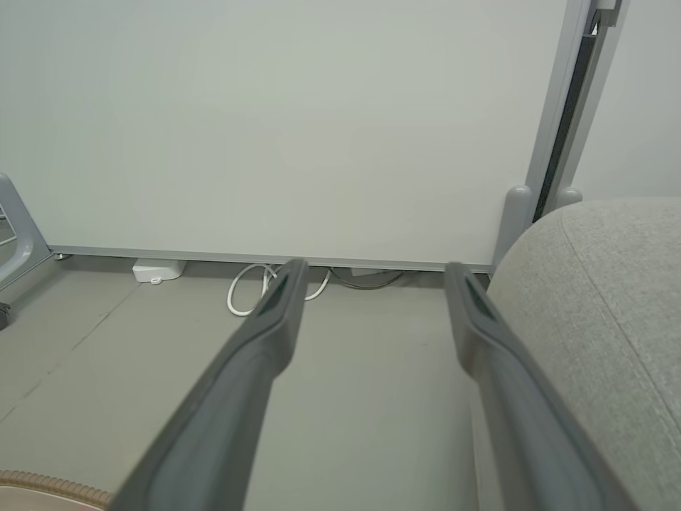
What depth does the camera see the surface at 677,74 at?
=> Approximately 40.7 cm.
Please tell me the depth of the surface at 340,402 as seen from the camera.
=> Approximately 51.8 cm.
What's the distance to the surface at 264,46 from the camera position?
=> Approximately 49.2 cm.
